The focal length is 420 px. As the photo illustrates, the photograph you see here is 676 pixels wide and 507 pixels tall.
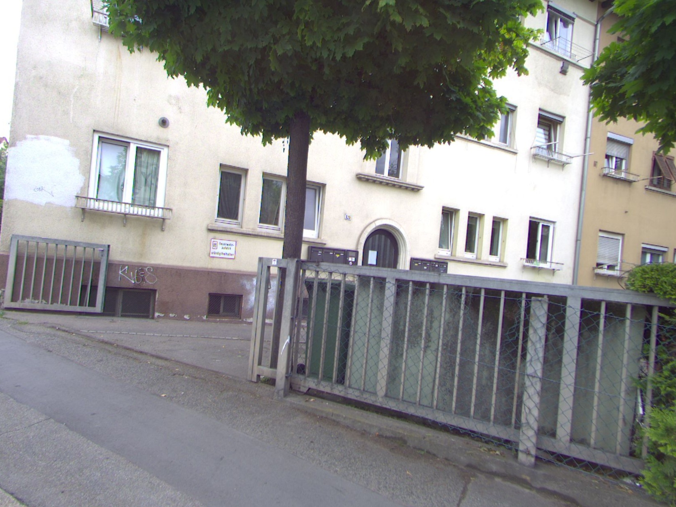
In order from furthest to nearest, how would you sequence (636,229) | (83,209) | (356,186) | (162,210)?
(636,229) > (356,186) > (162,210) > (83,209)

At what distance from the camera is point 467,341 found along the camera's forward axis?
326cm

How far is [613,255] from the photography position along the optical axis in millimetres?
13616

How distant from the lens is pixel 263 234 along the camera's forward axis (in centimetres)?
825

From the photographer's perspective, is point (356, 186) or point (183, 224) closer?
point (183, 224)

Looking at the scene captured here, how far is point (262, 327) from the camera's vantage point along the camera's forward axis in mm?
8111

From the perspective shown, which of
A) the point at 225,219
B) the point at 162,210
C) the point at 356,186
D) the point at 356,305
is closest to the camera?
the point at 356,305

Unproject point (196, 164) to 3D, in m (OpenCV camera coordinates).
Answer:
(-2.64, -1.58, 7.68)

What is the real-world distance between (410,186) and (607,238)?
7.77 meters

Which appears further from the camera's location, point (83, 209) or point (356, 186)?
point (356, 186)

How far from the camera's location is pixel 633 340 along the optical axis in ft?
9.14

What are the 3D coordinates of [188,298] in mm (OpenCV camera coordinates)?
(-2761, 793, 7532)

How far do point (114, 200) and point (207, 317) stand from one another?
8.51ft

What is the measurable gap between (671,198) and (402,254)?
10924 mm

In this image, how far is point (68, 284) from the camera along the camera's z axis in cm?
664

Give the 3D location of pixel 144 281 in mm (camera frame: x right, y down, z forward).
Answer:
(-3415, 469, 7181)

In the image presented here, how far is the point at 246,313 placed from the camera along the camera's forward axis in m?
8.04

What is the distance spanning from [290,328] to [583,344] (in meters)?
6.11

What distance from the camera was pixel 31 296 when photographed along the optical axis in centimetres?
633

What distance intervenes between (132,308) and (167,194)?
2.06m

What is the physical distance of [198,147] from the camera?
7694 millimetres

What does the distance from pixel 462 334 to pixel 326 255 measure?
5.70 metres

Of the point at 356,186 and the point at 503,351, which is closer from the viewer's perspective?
the point at 503,351
